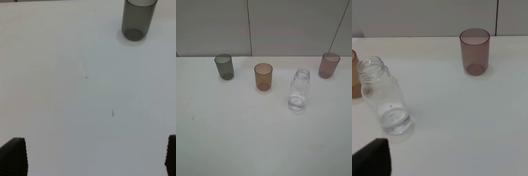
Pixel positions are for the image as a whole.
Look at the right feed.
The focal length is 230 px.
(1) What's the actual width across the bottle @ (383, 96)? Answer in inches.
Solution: 2.4 in
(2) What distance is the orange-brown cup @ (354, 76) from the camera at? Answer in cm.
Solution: 48.1 cm
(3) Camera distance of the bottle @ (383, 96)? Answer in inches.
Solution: 14.9 in
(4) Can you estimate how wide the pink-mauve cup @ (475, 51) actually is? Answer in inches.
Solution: 2.5 in
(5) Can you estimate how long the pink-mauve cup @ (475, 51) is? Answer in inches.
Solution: 4.4 in
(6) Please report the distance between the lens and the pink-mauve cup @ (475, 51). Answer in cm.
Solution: 50.1 cm
